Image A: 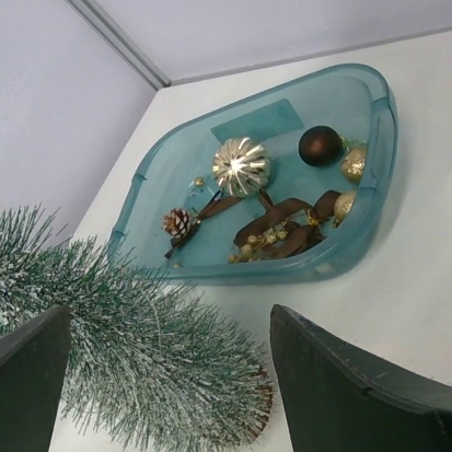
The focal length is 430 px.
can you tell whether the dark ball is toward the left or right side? right
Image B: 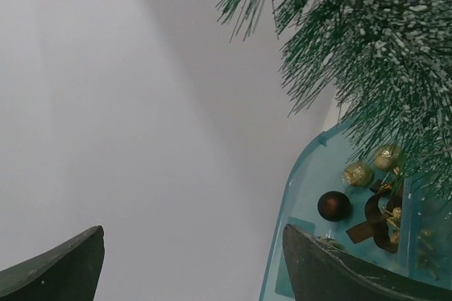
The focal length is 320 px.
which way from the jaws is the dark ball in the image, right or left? right
